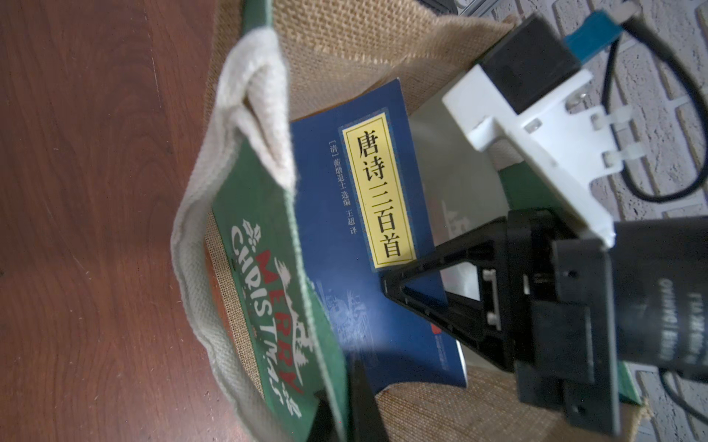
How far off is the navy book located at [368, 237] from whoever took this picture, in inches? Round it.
Around 7 inches.
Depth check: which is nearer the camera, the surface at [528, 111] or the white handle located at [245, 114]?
The white handle located at [245, 114].
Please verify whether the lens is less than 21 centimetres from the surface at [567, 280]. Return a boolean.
True
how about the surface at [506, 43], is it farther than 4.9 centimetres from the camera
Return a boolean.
True
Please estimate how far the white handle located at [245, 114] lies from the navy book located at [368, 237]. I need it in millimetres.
Around 119 millimetres.
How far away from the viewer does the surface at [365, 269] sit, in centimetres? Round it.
Around 18 centimetres.
